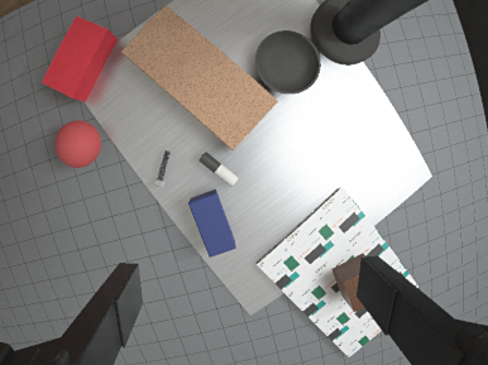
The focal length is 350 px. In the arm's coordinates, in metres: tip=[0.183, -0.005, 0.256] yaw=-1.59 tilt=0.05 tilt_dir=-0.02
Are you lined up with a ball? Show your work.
Ball: at (77, 144)
Where the gripper would land: (229, 182)
Gap right in the picture ≈ -0.168 m
Gap up in the picture ≈ 0.051 m
Picture right, in the arm's axes = (cos(yaw), sin(yaw)) = (cos(-1.59), sin(-1.59)) = (-0.019, -1.000)
Picture up, in the arm's axes = (-sin(yaw), cos(yaw)) = (1.000, -0.019)
Move = gap right * picture right + gap up * picture up = -0.168 * (-0.019, -1.000) + 0.051 * (1.000, -0.019) = (0.054, 0.167) m
Goal = tip + move = (0.183, -0.005) + (0.054, 0.167) = (0.237, 0.162) m
Length of the move = sqrt(0.054^2 + 0.167^2) = 0.176 m
Lined up (within 0.02 m)? 0.176 >= 0.02, so no
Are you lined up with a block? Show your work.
Block: at (213, 222)
Where the gripper would land: (229, 182)
Gap right in the picture ≈ -0.020 m
Gap up in the picture ≈ -0.041 m
Picture right, in the arm's axes = (cos(yaw), sin(yaw)) = (cos(-1.59), sin(-1.59)) = (-0.019, -1.000)
Picture up, in the arm's axes = (-sin(yaw), cos(yaw)) = (1.000, -0.019)
Move = gap right * picture right + gap up * picture up = -0.020 * (-0.019, -1.000) + (-0.041) * (1.000, -0.019) = (-0.041, 0.021) m
Goal = tip + move = (0.183, -0.005) + (-0.041, 0.021) = (0.142, 0.016) m
Length of the move = sqrt((-0.041)^2 + 0.021^2) = 0.046 m
Lined up (within 0.02 m)? 0.046 >= 0.02, so no
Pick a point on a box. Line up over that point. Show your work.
Box: at (200, 77)
Where the gripper would land: (229, 182)
Gap right in the picture ≈ -0.030 m
Gap up in the picture ≈ 0.119 m
Picture right, in the arm's axes = (cos(yaw), sin(yaw)) = (cos(-1.59), sin(-1.59)) = (-0.019, -1.000)
Picture up, in the arm's axes = (-sin(yaw), cos(yaw)) = (1.000, -0.019)
Move = gap right * picture right + gap up * picture up = -0.030 * (-0.019, -1.000) + 0.119 * (1.000, -0.019) = (0.120, 0.028) m
Goal = tip + move = (0.183, -0.005) + (0.120, 0.028) = (0.303, 0.023) m
Length of the move = sqrt(0.120^2 + 0.028^2) = 0.123 m
Lined up to begin with (within 0.02 m)? 0.123 >= 0.02, so no
